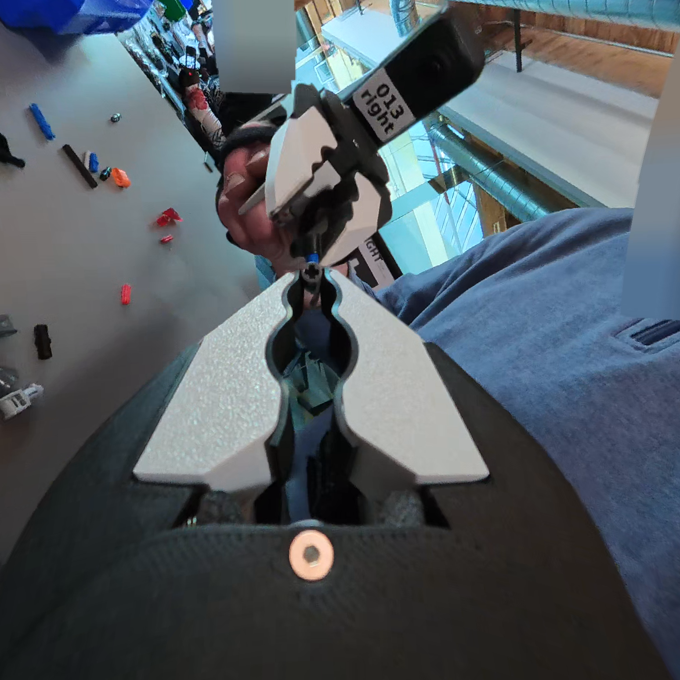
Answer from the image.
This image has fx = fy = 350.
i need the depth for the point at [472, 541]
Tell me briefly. It's 5.5 cm away.
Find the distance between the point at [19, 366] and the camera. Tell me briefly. I'd estimate 14.2 cm.
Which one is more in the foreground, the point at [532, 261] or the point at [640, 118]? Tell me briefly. It looks like the point at [532, 261] is nearer.
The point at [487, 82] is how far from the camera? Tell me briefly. About 315.5 cm from the camera.
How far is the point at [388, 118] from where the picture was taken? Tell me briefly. 23.8 cm from the camera.
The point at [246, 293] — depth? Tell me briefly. 42.3 cm from the camera.
